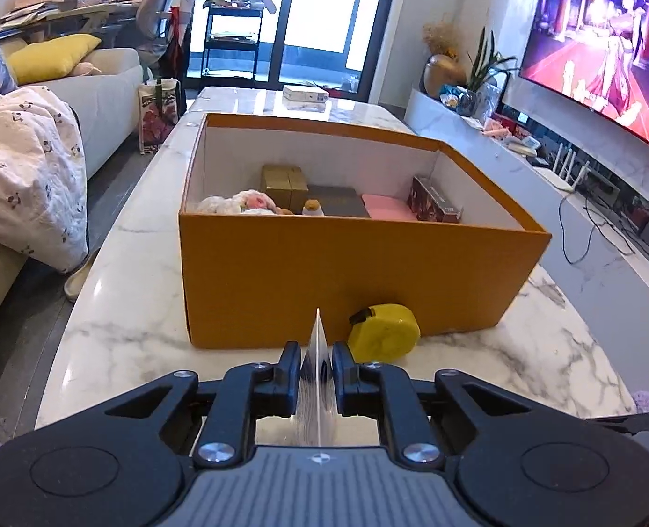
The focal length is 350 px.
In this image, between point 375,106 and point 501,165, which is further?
point 501,165

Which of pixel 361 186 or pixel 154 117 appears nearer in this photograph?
pixel 361 186

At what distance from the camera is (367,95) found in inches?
111.72

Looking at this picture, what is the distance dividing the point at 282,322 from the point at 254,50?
8.624 ft

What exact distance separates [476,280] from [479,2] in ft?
9.148

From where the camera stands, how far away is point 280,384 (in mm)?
98

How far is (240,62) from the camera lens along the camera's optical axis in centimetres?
244.1

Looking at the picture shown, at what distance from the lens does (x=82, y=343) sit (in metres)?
0.229

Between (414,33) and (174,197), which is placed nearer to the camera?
(174,197)

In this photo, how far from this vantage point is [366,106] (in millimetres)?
1032

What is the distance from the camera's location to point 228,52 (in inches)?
92.91

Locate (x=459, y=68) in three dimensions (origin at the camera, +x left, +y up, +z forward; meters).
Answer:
(-0.959, 1.382, 2.082)

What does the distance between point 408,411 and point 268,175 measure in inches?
13.32

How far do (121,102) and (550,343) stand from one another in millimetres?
1486

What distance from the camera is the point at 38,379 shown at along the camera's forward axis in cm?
51.6

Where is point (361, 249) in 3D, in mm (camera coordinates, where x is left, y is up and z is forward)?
(-24, 9, 229)

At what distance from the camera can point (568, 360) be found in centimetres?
31.1
